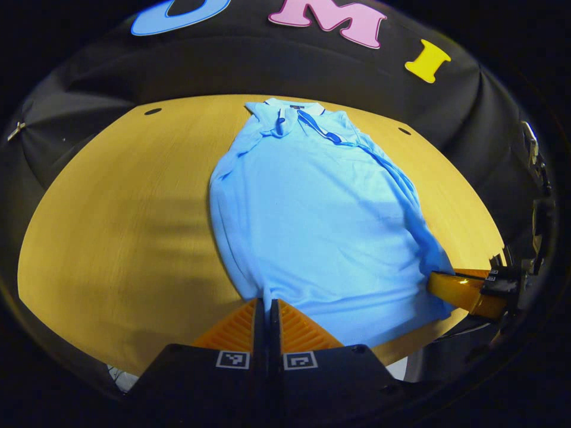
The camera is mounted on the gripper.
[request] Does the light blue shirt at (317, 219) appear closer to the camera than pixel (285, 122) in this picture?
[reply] yes
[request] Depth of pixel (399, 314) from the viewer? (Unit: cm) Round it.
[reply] 14 centimeters
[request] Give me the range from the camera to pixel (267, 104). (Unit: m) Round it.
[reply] 0.41 meters
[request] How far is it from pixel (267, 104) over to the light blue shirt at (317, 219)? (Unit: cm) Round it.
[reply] 39 centimeters
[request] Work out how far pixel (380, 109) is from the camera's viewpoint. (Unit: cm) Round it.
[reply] 57 centimeters
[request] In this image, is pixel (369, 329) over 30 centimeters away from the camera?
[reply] no
